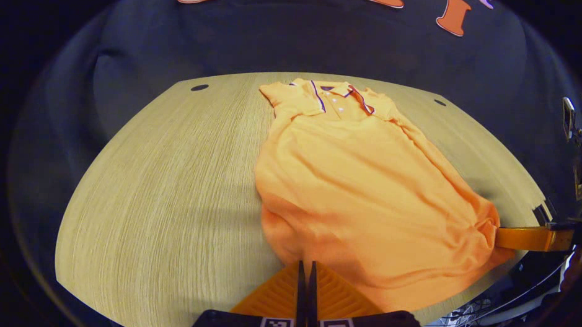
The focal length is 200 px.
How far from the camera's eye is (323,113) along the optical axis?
1.189 ft

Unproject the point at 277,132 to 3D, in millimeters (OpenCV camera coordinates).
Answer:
(-20, -54, 298)

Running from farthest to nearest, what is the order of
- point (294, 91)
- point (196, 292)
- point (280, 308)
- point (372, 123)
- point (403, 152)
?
point (294, 91) > point (372, 123) > point (403, 152) > point (196, 292) > point (280, 308)

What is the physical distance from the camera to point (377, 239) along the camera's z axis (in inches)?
6.66

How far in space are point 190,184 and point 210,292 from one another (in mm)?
144

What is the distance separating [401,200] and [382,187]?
0.100ft

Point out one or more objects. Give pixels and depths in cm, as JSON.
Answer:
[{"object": "orange polo shirt", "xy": [362, 184], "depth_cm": 22.5}, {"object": "wooden table", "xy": [170, 191], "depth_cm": 21.1}]

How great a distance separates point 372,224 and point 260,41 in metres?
0.66

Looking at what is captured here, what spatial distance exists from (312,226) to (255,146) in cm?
15.9

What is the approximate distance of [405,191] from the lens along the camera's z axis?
8.53 inches

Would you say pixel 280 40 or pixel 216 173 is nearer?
pixel 216 173

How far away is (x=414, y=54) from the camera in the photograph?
1.799ft

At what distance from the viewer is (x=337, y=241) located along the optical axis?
167mm

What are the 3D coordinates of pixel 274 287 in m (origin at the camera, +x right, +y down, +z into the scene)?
(-0.012, 0.084, 0.098)

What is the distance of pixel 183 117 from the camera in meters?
0.36

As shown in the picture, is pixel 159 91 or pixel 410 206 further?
pixel 159 91

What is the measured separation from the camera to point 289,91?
42.8 cm

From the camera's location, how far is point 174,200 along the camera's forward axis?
20.1 centimetres
